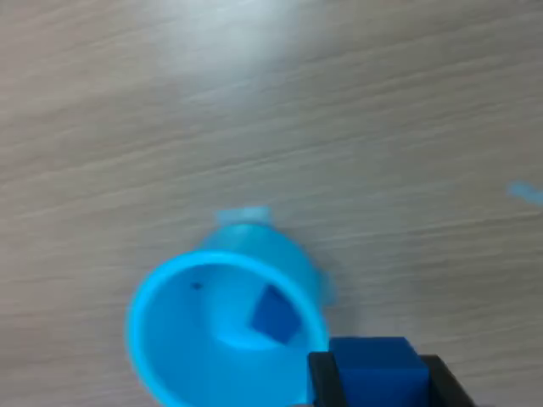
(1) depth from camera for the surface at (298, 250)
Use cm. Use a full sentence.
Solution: In camera coordinates, the surface at (298, 250) has a depth of 30.1 cm.
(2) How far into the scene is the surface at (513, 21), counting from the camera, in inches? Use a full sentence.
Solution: The distance from the camera to the surface at (513, 21) is 10.3 in.
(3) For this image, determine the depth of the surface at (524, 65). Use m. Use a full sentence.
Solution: The estimated depth of the surface at (524, 65) from the camera is 0.266 m.
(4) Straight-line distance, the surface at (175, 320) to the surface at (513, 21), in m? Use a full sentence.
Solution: A straight line from the surface at (175, 320) to the surface at (513, 21) would be 0.240 m long.
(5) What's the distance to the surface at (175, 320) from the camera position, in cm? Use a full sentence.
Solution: From the lens, the surface at (175, 320) is about 30.0 cm away.
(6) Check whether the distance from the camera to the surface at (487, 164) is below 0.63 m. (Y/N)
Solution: Y
